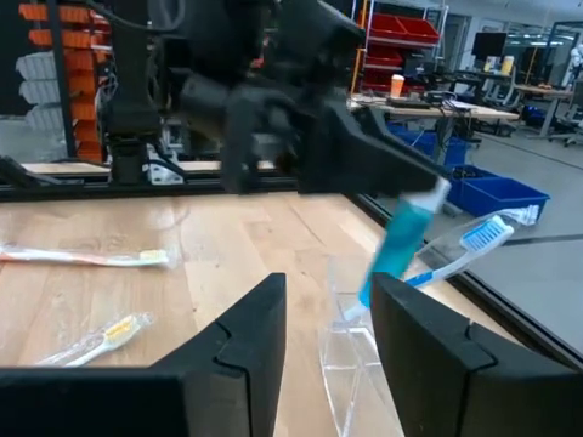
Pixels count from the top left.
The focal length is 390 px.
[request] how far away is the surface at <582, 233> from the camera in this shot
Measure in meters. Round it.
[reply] Looks like 2.83 meters.
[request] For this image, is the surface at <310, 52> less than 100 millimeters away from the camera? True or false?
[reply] false
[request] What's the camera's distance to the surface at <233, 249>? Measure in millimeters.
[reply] Estimated at 501 millimeters.
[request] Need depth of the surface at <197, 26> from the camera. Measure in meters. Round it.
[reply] About 0.27 meters from the camera.
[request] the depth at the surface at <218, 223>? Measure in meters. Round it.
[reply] 0.56 meters from the camera.
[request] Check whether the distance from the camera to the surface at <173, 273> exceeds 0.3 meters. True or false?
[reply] true
